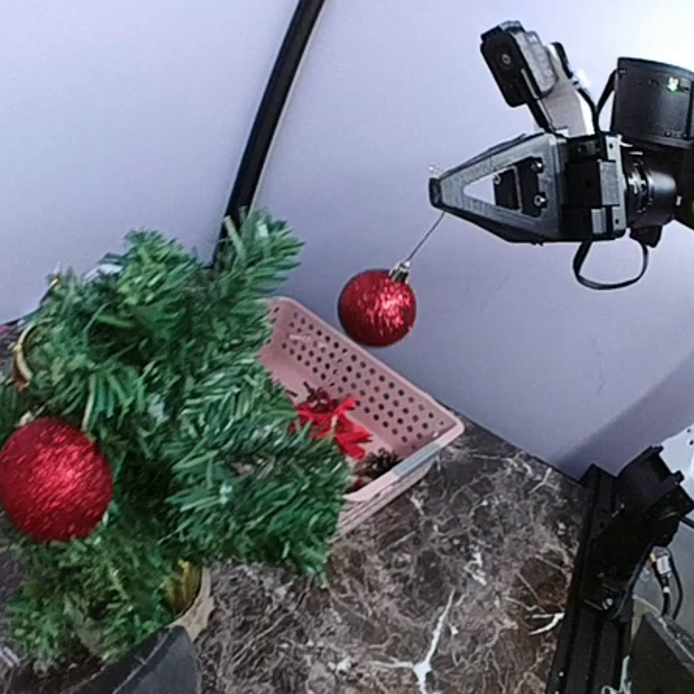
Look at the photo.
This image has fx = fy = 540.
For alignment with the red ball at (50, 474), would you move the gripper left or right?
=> Left
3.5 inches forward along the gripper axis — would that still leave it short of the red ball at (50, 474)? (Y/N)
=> N
